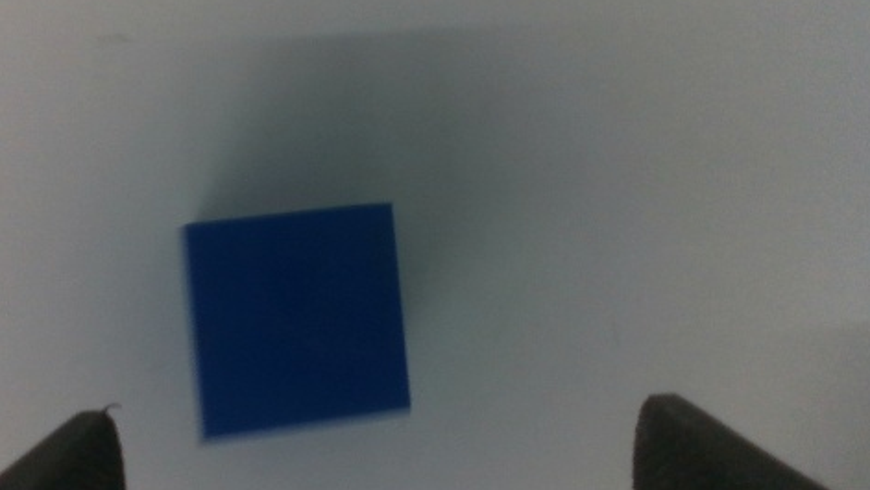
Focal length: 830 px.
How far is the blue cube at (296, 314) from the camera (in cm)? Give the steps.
Physical size ≈ 5.2 cm
Edges: (286, 215), (307, 423)
Apparent size = sqrt((307 - 286)^2 + (423 - 215)^2) = 209 px
Depth = focal length * physical size / apparent size = 830 * 5.2 / 209 = 20.7 cm
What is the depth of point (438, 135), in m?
0.26
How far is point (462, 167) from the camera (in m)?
0.26
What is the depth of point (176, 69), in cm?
24.9
